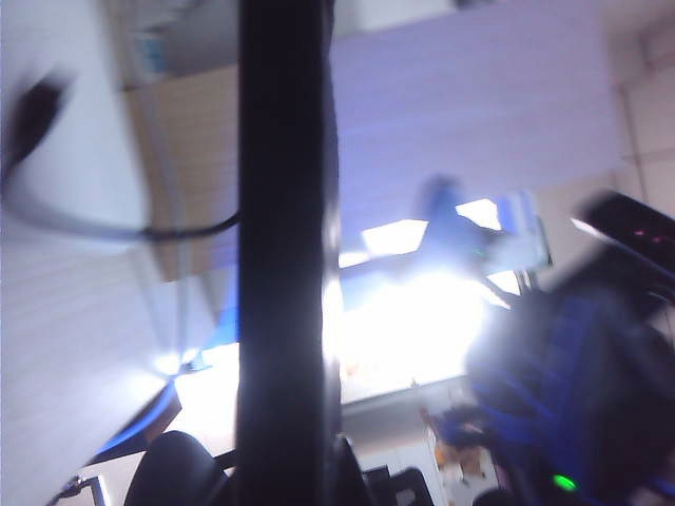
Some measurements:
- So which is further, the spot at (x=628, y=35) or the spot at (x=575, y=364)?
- the spot at (x=628, y=35)
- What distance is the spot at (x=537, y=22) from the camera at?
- 48.4 centimetres
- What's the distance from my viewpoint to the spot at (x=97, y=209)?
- 28.9 centimetres
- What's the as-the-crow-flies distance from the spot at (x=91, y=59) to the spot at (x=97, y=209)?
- 11.4 centimetres
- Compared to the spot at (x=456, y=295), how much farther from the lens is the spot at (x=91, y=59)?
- 6.5 centimetres
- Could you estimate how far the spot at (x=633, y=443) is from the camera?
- 18.2 centimetres
